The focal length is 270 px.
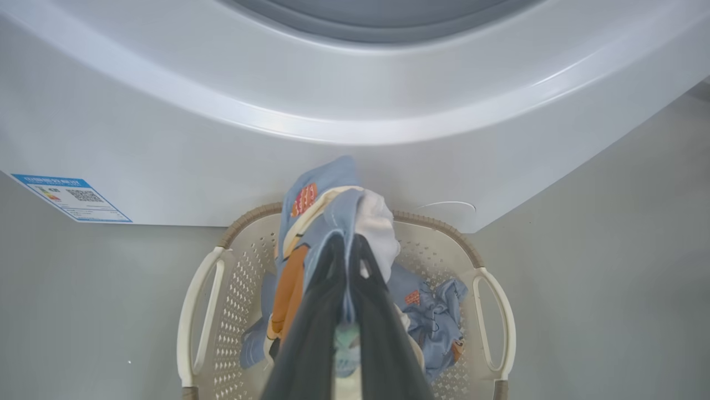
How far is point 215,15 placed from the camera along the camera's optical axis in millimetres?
151

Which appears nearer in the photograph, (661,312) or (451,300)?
(451,300)

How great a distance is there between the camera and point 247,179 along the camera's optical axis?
0.885 feet

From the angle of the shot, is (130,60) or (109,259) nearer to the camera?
(130,60)

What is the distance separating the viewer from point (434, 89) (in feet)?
0.692

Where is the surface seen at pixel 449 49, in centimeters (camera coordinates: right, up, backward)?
(6.3, 9.8, -18.3)

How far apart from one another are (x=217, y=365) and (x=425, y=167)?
0.835 feet

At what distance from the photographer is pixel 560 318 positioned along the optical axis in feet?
1.455

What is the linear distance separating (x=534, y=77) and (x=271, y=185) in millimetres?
248

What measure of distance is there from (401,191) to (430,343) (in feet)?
0.549

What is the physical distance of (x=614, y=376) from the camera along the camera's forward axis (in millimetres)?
415

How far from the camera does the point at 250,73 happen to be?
18.5cm

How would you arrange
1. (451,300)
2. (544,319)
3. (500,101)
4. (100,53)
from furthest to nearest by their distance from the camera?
(544,319) → (451,300) → (500,101) → (100,53)

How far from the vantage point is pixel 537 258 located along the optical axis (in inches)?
19.36

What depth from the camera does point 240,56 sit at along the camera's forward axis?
0.174 metres

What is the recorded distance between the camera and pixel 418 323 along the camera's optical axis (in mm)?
304

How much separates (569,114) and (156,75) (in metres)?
0.316

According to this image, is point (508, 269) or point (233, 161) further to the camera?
point (508, 269)

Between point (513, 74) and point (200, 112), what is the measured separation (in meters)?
0.230

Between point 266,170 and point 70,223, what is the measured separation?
297 mm

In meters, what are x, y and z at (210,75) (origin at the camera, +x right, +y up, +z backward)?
(-0.098, 0.080, -0.182)

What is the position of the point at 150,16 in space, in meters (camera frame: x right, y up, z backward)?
(-0.114, 0.099, -0.146)

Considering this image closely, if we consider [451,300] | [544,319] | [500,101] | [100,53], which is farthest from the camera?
[544,319]
